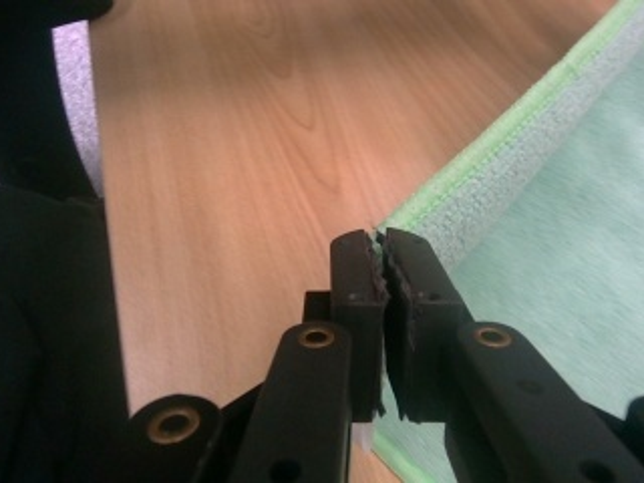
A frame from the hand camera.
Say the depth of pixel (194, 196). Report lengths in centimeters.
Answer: around 19.9 cm
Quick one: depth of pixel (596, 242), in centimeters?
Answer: around 17.2 cm
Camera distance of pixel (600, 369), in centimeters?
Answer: around 14.9 cm
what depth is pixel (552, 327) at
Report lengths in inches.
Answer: around 6.2 in
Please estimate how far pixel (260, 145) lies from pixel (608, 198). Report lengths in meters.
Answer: around 0.157 m
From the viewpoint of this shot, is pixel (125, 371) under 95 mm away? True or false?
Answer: false
